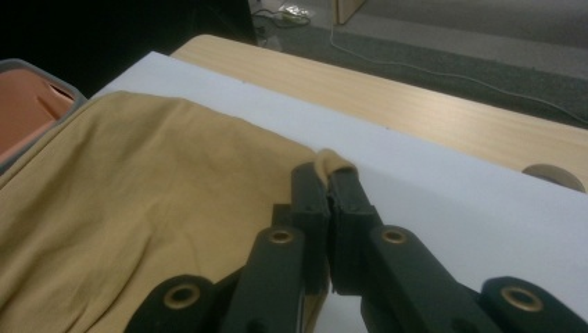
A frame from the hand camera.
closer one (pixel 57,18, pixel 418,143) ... Pixel 418,143
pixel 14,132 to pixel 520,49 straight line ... 70.5 inches
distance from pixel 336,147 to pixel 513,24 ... 68.0 inches
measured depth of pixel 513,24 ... 58.8 inches
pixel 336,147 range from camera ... 12.3 inches
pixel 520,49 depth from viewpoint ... 54.3 inches
